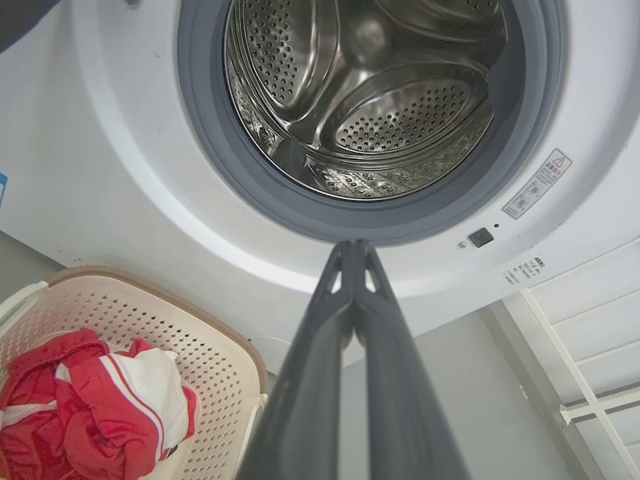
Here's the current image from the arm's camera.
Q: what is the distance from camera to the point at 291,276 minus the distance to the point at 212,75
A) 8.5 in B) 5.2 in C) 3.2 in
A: B
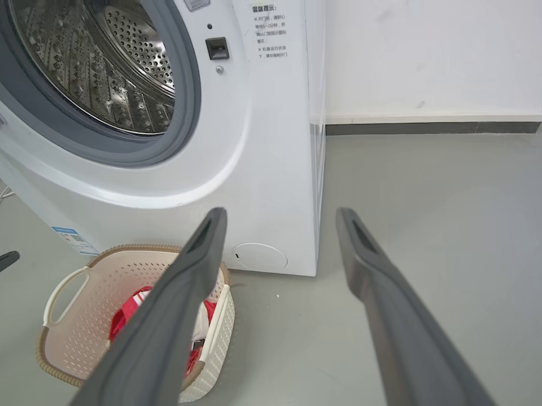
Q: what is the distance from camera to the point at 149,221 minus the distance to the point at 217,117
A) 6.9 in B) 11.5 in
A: A
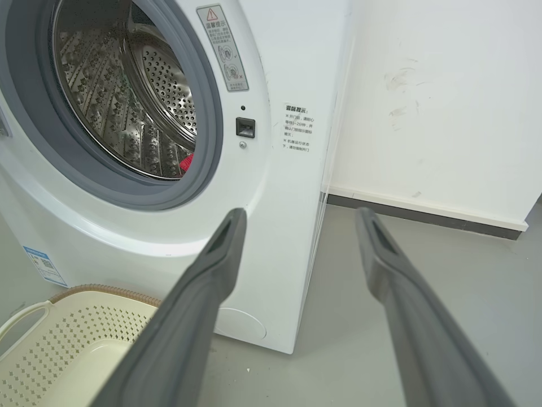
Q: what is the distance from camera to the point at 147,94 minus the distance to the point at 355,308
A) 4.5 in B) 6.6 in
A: A
